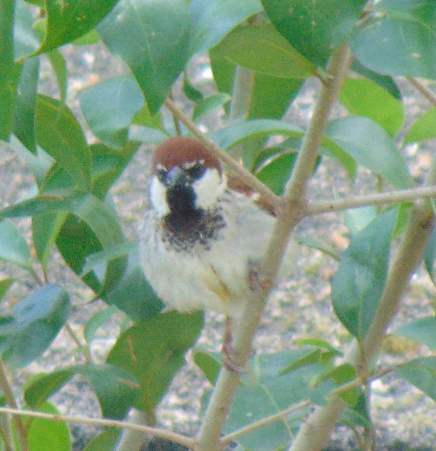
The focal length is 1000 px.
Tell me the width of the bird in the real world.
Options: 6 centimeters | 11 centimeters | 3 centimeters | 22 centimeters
6 centimeters
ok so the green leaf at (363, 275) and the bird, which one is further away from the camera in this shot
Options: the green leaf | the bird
the bird
